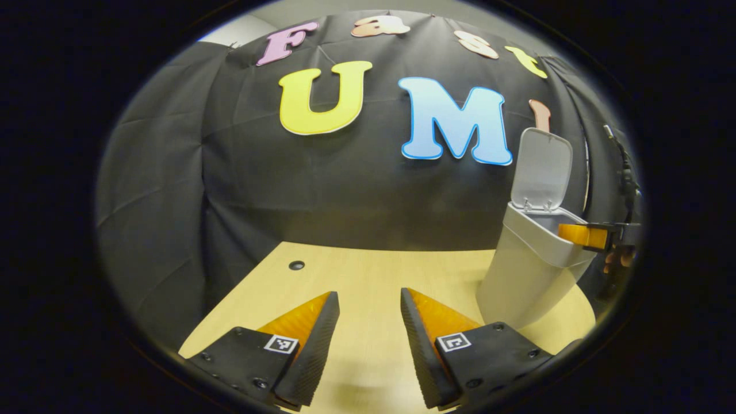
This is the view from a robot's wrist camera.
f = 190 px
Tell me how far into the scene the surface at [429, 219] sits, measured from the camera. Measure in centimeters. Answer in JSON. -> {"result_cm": 62.1}
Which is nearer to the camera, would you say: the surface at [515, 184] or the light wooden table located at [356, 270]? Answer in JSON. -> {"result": "surface at [515, 184]"}
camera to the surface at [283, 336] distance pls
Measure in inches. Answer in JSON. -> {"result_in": 2.7}
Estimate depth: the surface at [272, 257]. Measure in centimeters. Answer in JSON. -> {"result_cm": 65.4}
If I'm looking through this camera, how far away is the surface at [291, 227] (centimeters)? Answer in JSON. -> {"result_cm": 69.4}
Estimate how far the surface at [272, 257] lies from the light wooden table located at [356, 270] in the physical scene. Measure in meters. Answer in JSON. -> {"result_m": 0.353}
